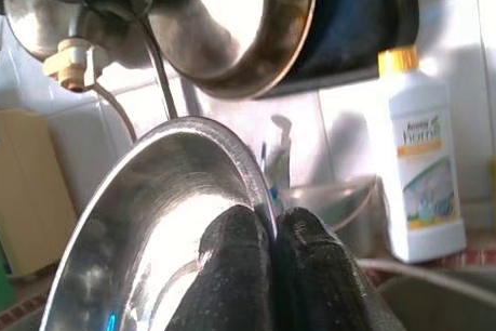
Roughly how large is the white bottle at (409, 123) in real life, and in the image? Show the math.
True span ≈ 22.2 cm
Opposite edges: (400, 49), (426, 260)
Span in the image = sqrt((426 - 400)^2 + (260 - 49)^2) = 213 px
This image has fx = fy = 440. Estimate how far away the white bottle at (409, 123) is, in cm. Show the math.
Distance = focal length * true span / span in the image = 440 * 22.2 / 213 = 45.9 cm
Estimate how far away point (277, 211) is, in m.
0.101
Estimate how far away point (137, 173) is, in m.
0.181
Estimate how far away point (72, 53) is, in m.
0.473
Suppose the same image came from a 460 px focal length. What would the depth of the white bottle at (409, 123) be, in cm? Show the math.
Distance = focal length * true span / span in the image = 460 * 22.2 / 213 = 47.9 cm
